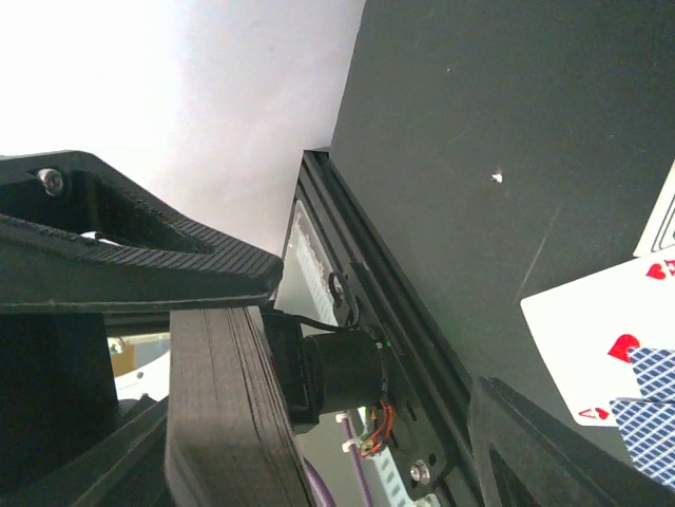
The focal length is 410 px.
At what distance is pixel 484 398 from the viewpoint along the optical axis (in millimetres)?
85

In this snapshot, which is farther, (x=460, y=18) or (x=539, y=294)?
(x=460, y=18)

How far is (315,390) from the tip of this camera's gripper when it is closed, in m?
0.22

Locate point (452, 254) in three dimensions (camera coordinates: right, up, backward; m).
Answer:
(0.079, 0.001, -0.273)

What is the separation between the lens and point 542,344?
0.20m

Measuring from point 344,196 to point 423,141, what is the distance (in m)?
0.15

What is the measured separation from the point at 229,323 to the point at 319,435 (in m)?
0.49

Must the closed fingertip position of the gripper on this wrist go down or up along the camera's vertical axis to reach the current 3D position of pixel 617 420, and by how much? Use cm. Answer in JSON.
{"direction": "down", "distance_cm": 3.5}

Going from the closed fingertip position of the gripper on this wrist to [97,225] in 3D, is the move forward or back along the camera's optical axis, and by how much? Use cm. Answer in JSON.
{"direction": "forward", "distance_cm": 1.9}

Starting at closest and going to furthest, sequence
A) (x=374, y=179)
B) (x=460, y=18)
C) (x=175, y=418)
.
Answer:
(x=175, y=418), (x=460, y=18), (x=374, y=179)

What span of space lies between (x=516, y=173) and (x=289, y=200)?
407mm

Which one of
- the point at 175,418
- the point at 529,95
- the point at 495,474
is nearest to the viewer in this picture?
the point at 175,418

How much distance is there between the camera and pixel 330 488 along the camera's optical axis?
1.584ft

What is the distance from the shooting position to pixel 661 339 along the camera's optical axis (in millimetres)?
145

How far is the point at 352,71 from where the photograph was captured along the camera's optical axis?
0.42 metres

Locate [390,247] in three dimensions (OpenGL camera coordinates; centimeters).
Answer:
(4.9, 0.6, -35.0)

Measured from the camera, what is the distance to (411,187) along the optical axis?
319 millimetres

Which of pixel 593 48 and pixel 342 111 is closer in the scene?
pixel 593 48

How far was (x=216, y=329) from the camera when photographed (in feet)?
0.25

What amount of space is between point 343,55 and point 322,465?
0.49 meters

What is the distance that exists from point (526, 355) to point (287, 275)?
0.45 m

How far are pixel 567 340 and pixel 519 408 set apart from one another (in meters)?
0.13

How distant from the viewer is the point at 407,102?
32.2 cm

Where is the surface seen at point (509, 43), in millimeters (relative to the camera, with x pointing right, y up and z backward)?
(97, 116, -225)

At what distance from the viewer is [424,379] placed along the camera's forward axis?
0.956 feet

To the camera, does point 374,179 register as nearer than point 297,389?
No

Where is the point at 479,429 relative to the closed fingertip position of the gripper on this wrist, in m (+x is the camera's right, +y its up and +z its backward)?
(0.029, -0.004, 0.008)
